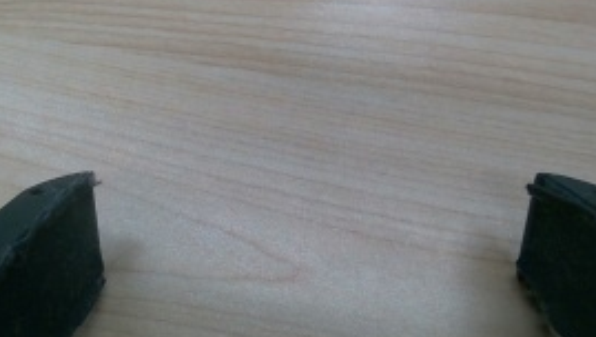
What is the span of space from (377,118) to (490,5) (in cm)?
5.5

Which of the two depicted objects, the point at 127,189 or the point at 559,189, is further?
the point at 127,189

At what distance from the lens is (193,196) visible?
128mm

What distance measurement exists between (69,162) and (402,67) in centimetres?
10.0

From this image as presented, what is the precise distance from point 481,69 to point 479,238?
2.00 inches

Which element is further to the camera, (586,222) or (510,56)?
(510,56)

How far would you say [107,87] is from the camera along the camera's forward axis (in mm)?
141

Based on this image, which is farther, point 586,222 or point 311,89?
point 311,89

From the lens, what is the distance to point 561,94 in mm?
141

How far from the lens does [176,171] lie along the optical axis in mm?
131

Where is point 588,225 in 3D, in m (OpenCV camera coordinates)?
(0.047, 0.009, 0.081)

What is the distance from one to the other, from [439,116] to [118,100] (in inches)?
3.65

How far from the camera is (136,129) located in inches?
5.33

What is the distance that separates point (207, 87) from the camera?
141mm

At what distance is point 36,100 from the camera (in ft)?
0.454

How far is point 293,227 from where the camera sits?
0.412ft

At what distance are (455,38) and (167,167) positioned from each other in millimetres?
93

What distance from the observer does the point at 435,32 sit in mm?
148

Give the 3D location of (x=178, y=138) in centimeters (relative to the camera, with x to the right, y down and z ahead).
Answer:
(-3.4, -0.9, 13.5)

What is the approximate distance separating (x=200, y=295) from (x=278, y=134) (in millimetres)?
48

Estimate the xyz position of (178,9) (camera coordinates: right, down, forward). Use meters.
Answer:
(-0.038, -0.050, 0.151)
